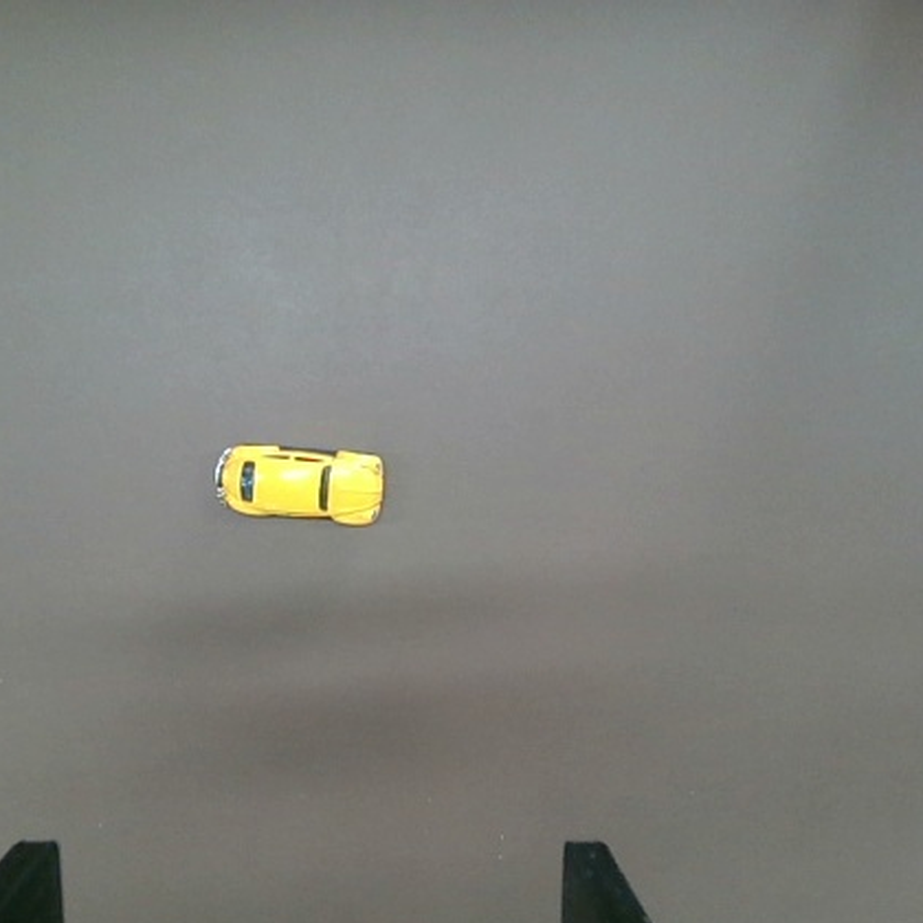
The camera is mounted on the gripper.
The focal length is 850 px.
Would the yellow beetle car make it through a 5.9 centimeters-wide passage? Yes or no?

yes

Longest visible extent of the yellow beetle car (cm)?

11.2 centimeters

